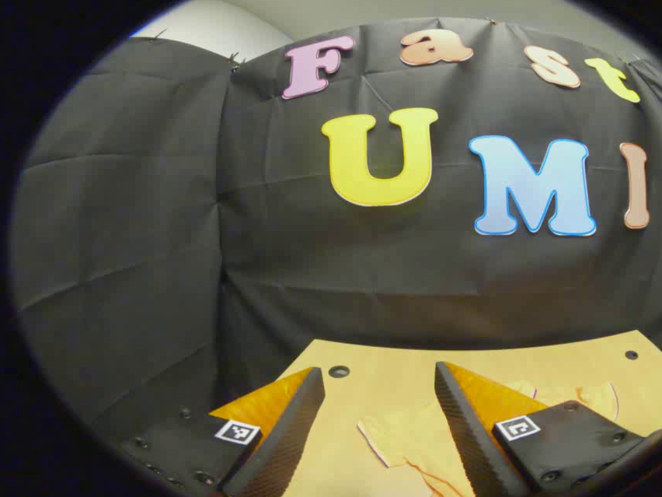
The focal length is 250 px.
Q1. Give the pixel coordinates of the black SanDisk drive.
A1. not found

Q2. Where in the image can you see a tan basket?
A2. no tan basket in this image

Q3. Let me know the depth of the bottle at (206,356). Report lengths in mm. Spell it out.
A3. no bottle visible

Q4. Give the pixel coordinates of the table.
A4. (503,358)

